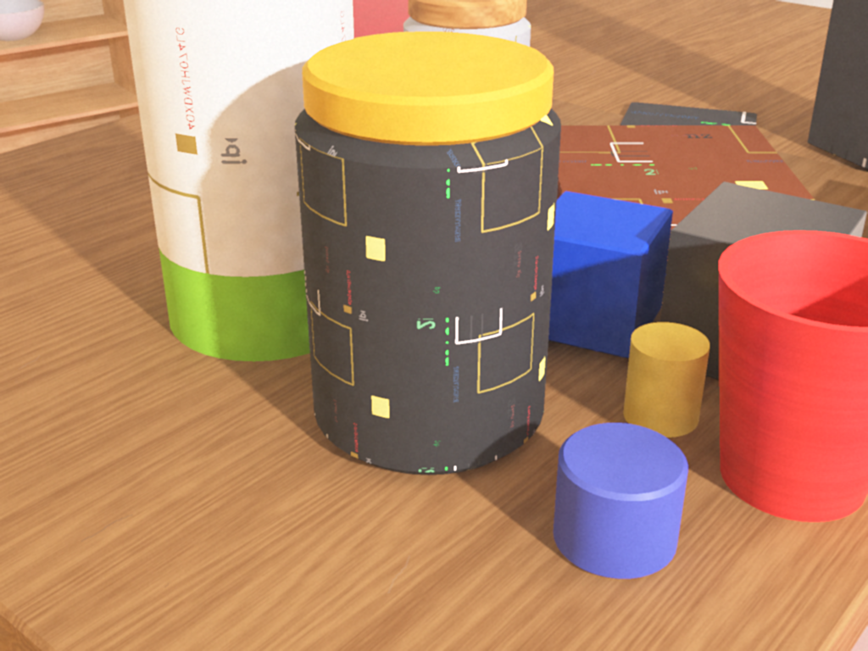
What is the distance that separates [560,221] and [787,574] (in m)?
0.174

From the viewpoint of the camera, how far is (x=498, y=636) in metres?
0.309

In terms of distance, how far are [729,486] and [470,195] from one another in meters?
0.142

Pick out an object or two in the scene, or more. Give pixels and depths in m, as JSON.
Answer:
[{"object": "jar", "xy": [428, 245], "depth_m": 0.325}, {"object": "block", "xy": [606, 270], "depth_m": 0.425}]

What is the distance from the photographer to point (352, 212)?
327 millimetres

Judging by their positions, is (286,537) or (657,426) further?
(657,426)

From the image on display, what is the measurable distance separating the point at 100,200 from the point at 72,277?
98 mm

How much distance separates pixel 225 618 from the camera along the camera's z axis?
1.034 ft

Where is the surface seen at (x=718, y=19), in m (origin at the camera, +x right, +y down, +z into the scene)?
(0.262, -0.281, 0.969)

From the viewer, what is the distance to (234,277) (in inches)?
16.72

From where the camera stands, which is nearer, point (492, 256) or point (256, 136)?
point (492, 256)

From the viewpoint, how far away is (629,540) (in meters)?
0.320

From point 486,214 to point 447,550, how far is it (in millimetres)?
109

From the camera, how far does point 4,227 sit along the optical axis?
564 mm

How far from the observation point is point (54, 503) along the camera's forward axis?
1.187ft

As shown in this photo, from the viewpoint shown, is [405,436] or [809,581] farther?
[405,436]

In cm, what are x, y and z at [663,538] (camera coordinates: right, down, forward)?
(7.1, 6.6, 32.4)

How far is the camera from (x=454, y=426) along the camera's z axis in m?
0.359
